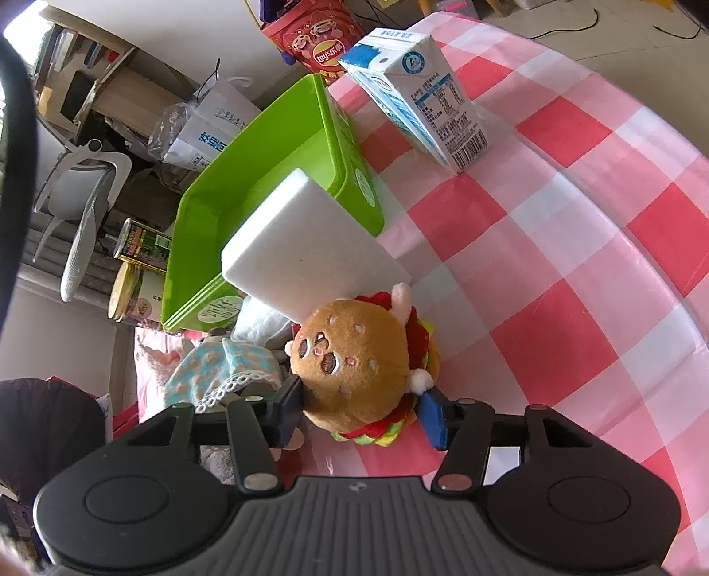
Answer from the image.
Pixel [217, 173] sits 37.0 cm from the camera.
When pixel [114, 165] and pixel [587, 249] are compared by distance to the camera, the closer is pixel [587, 249].
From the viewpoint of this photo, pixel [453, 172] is 21.9 cm away.
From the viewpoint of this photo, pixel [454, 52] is 26.0 cm away.
